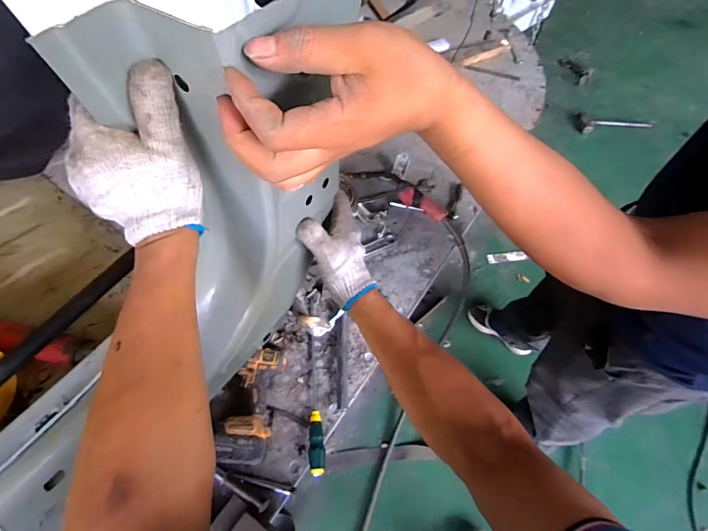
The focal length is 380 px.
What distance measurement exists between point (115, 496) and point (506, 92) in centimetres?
167.2

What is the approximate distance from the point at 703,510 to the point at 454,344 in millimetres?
971

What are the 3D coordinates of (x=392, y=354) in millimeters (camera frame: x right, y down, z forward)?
(45, 103, 442)

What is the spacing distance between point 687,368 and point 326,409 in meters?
0.672

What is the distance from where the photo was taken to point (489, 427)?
377 mm

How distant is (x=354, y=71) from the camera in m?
0.230

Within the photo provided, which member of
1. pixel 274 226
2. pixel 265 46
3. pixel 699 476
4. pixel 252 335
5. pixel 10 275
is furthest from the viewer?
pixel 699 476

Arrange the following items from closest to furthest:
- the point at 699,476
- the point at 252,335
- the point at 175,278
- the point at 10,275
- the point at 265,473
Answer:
1. the point at 175,278
2. the point at 252,335
3. the point at 10,275
4. the point at 265,473
5. the point at 699,476

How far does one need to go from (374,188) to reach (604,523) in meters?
1.029

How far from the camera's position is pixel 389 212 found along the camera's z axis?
116.7 cm

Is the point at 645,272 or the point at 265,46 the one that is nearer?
the point at 265,46

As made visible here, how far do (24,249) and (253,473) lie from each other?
1.998 feet

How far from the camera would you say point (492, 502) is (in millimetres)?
360

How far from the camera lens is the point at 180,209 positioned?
0.307 m

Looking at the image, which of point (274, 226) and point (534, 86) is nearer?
point (274, 226)

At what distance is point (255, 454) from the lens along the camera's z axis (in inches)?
30.29

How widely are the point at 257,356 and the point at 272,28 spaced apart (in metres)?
0.755

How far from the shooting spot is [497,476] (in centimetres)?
36.3

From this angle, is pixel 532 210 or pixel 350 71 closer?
pixel 350 71

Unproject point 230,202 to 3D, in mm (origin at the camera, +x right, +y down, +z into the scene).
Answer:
(-119, -61, 368)

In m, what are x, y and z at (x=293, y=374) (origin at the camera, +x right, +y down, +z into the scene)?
(-0.146, 0.265, 0.922)

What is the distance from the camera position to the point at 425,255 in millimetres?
1110

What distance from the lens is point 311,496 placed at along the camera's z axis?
1270mm
